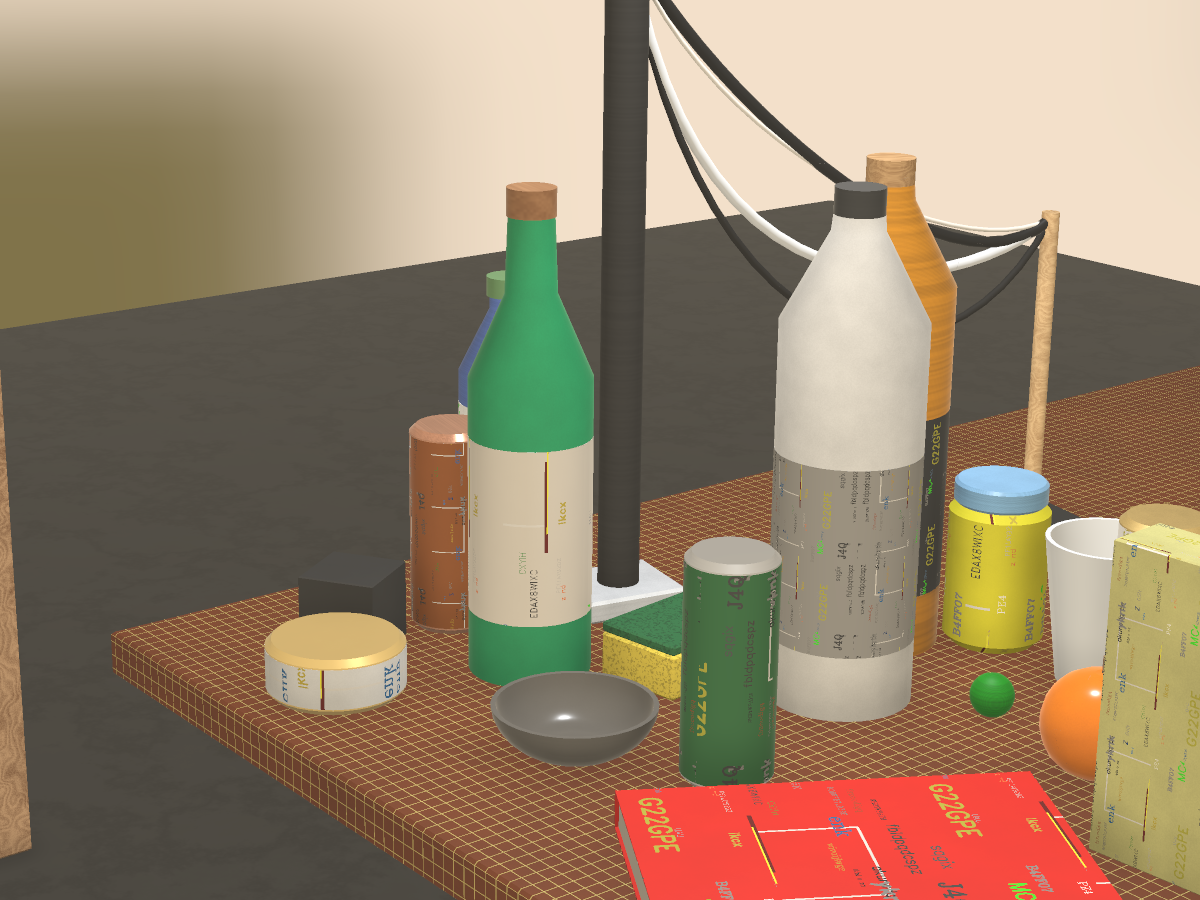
Q: Estimate the distance between the camera and the ball at x=992, y=694.
A. 0.63 m
B. 3.00 m
C. 1.38 m
D. 0.29 m
A: C
Q: Work out how far the bowl at x=574, y=716 is from the camera's viewpoint.
A. 0.23 m
B. 0.41 m
C. 0.75 m
D. 1.37 m
A: D
Q: Give the depth of the bottle at x=530, y=465 relative to the camera.
A. 1.38 m
B. 0.74 m
A: A
Q: Please compute the straight-line distance between the jar at x=996, y=559 and the bowl at x=574, y=716.
A. 1.09 m
B. 0.45 m
C. 0.29 m
D. 0.70 m
A: C
